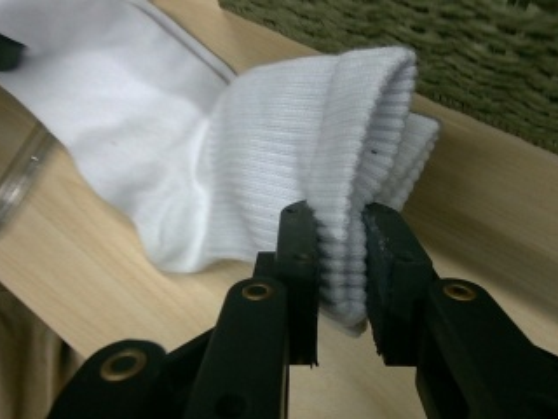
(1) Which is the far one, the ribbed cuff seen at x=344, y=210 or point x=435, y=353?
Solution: the ribbed cuff seen at x=344, y=210
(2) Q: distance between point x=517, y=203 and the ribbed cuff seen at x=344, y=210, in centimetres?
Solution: 9.8 centimeters
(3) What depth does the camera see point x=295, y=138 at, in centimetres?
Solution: 11.8 centimeters
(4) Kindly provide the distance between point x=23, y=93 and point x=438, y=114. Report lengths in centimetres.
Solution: 21.0 centimeters
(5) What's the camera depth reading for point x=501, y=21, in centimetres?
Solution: 10.2 centimeters
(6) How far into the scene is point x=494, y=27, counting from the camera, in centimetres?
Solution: 10.5 centimeters
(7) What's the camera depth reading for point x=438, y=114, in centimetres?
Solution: 16.4 centimeters
